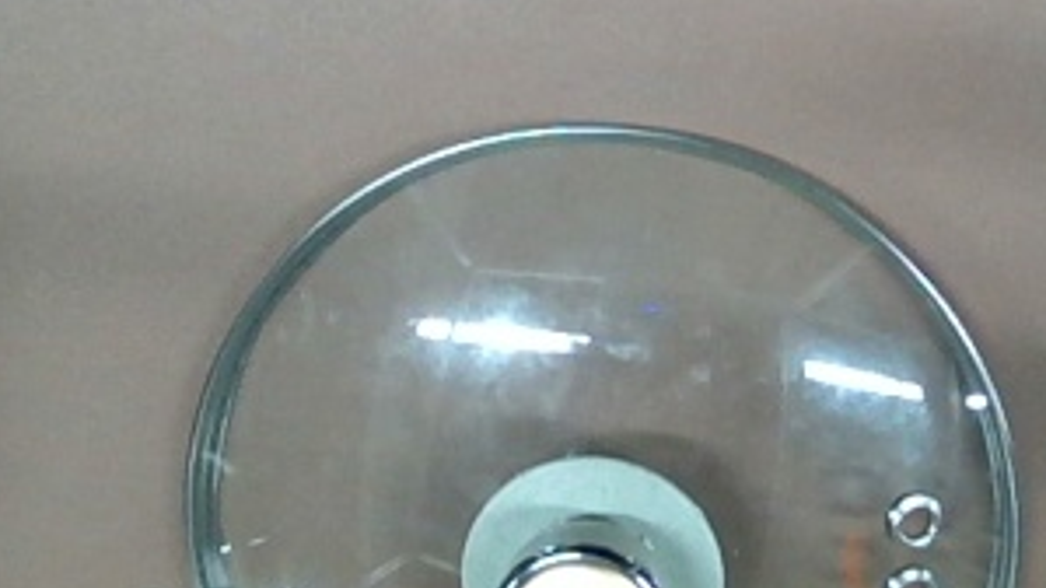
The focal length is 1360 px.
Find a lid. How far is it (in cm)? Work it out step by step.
Pixel: (610, 334)
Opposite edges: (187, 514), (1023, 514)
Apparent size = 1023 - 187 = 836 px
Actual size ≈ 24.4 cm
Distance from the camera = focal length × actual size / apparent size = 1360 × 24.4 / 836 = 39.7 cm
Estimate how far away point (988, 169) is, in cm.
37.5
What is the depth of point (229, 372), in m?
0.390
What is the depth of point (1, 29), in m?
0.376
